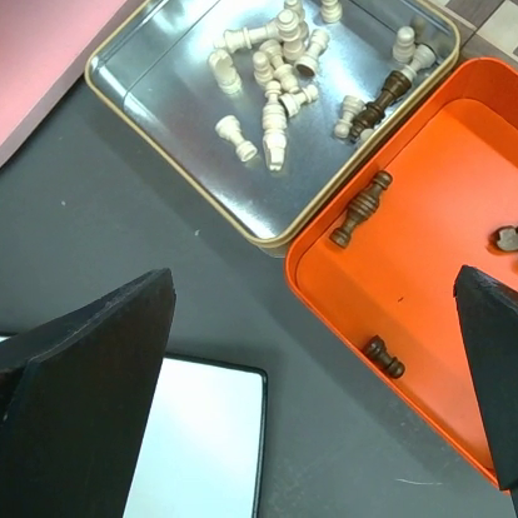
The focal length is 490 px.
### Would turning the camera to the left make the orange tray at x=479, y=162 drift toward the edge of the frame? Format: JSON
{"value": "yes"}

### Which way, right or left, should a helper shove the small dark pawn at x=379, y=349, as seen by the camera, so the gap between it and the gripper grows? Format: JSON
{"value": "right"}

